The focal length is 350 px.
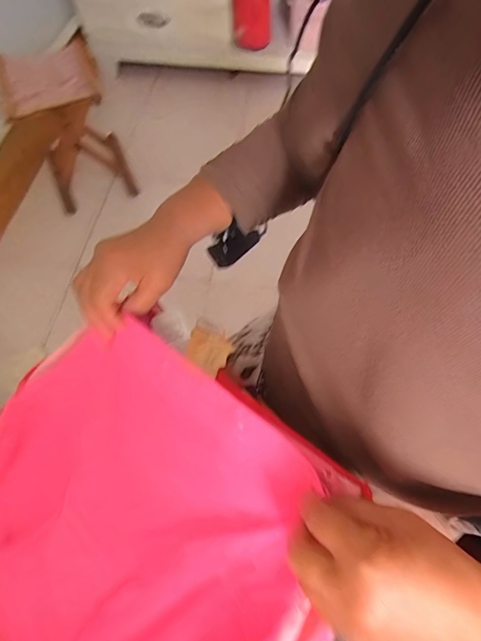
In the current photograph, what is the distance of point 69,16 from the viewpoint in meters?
1.364

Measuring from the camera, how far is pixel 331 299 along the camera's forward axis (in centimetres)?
26.3

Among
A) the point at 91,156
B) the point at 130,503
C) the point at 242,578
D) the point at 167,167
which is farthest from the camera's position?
the point at 167,167

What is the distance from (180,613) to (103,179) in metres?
1.226

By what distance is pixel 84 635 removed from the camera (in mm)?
249

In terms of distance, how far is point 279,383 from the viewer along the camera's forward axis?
1.348ft

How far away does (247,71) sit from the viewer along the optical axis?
144.1 cm

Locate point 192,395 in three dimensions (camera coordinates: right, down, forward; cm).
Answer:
(-4.2, 6.8, 31.6)

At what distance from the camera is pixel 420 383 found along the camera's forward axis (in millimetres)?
216

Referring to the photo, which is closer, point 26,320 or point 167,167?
point 26,320

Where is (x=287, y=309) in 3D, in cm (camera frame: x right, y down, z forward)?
(4.3, -0.9, 32.0)

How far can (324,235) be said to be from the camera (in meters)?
0.273

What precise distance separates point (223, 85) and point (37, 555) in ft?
5.363

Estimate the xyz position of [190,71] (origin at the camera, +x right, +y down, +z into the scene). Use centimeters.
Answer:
(-19.3, -97.5, 143.5)

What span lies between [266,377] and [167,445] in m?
0.175

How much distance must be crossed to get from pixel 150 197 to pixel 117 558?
125.3 centimetres

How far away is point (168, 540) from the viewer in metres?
0.281

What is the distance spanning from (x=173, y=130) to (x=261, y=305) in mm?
857

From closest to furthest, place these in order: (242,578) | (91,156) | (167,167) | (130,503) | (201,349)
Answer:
(242,578)
(130,503)
(201,349)
(91,156)
(167,167)

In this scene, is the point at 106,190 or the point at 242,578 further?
the point at 106,190

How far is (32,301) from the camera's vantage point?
44.13 inches

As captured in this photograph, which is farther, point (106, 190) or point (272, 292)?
point (106, 190)

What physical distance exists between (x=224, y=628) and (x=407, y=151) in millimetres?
329
